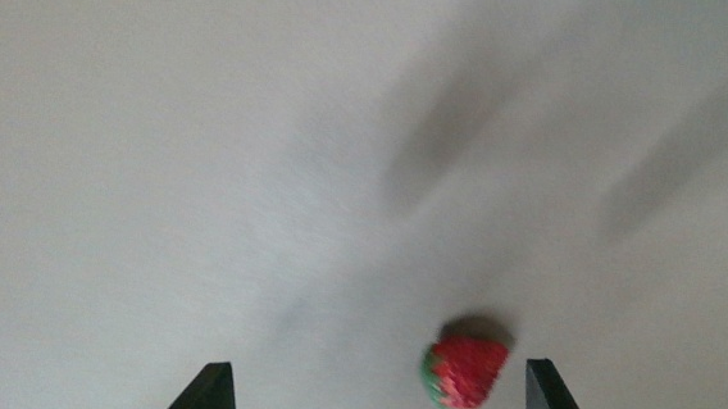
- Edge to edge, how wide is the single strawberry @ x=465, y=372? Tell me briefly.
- 3.6 centimeters or so.
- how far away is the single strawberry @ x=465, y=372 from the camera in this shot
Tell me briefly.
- Approximately 22.6 centimeters.
